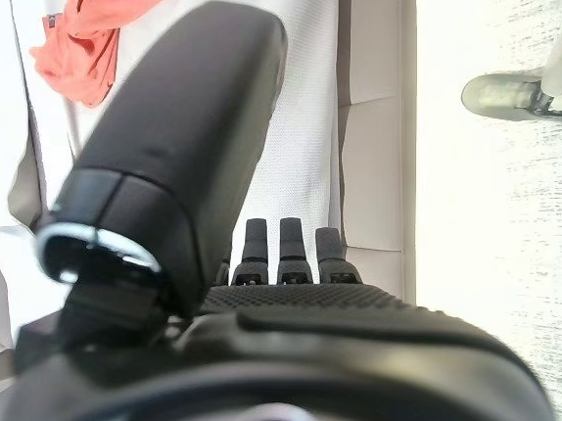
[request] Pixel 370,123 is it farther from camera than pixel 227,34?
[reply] yes
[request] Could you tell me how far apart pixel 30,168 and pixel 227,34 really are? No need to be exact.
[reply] Somewhere around 107 centimetres.
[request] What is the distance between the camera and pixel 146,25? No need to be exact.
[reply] Roughly 43 centimetres from the viewpoint.
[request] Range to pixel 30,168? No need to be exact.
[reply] Roughly 83 centimetres.
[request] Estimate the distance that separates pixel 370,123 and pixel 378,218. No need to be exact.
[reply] Around 16 centimetres.
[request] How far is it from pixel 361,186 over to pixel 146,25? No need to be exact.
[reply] It's about 43 centimetres.
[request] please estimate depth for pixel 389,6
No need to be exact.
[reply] About 47 centimetres from the camera.
